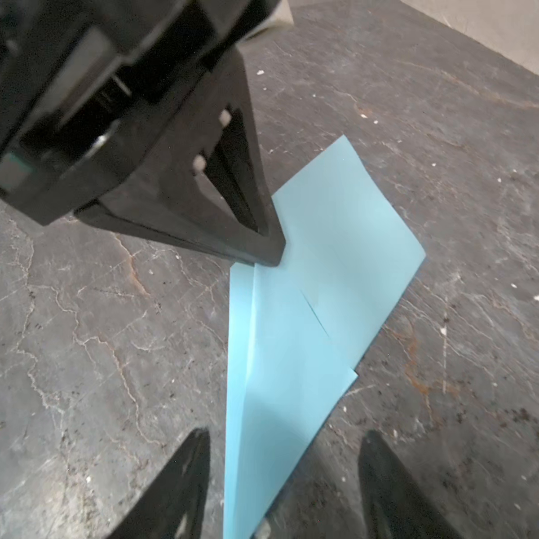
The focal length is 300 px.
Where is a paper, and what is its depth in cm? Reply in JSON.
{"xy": [321, 299], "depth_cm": 17.3}
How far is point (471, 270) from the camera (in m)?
0.213
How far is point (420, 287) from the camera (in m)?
0.203
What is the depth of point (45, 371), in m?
0.159
